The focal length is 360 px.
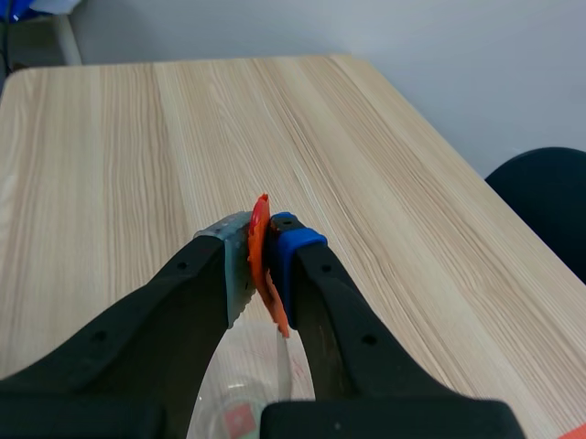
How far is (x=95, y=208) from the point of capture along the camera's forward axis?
0.378 m

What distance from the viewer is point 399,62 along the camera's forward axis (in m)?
0.674

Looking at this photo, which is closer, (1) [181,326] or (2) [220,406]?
(1) [181,326]

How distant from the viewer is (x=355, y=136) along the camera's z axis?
1.694 feet

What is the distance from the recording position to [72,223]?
0.361 m

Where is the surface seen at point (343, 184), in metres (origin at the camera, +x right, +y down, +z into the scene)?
(0.056, -0.042, 0.448)

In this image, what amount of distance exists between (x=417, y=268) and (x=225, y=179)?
240mm

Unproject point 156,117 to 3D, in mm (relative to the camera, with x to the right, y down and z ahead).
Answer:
(-198, -139, 494)

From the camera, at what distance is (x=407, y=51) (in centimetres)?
65.8

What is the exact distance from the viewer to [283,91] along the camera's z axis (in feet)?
1.882

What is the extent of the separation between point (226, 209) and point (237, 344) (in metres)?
0.155

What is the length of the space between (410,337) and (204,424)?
187 mm

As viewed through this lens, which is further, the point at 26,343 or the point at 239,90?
the point at 239,90

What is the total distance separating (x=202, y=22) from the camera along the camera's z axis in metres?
0.712

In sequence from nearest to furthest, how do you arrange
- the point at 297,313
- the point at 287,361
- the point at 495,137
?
the point at 297,313, the point at 287,361, the point at 495,137

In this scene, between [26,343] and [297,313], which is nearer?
[297,313]

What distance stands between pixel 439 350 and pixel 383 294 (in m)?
0.070

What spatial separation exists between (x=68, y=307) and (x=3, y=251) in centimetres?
9.5

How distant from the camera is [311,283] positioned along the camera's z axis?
0.085 meters

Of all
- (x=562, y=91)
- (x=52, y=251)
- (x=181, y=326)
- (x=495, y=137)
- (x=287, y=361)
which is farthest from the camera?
(x=495, y=137)

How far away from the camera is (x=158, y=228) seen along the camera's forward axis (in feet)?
1.219

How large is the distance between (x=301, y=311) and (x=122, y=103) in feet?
1.692

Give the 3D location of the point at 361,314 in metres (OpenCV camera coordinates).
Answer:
(0.012, 0.019, 0.071)
